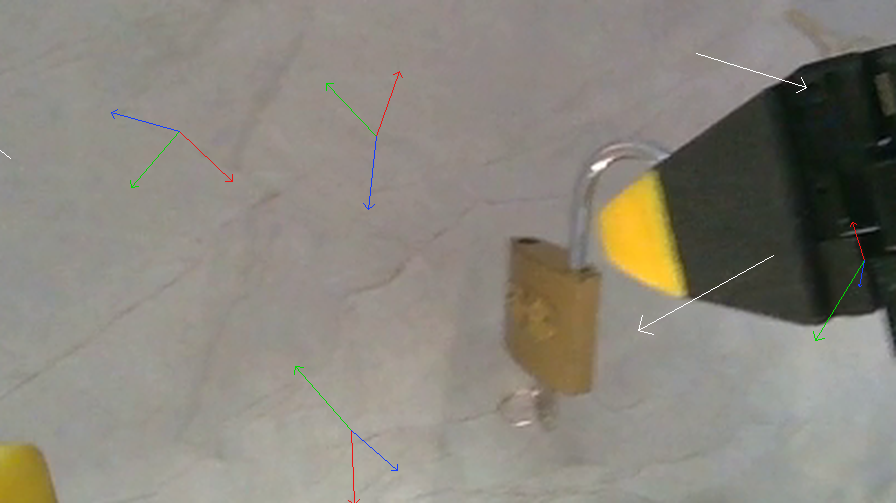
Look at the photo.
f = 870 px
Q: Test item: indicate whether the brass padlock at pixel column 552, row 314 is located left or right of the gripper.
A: Right.
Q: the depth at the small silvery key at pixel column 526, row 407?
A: 33.1 cm.
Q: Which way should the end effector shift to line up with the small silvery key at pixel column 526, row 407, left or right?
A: Right.
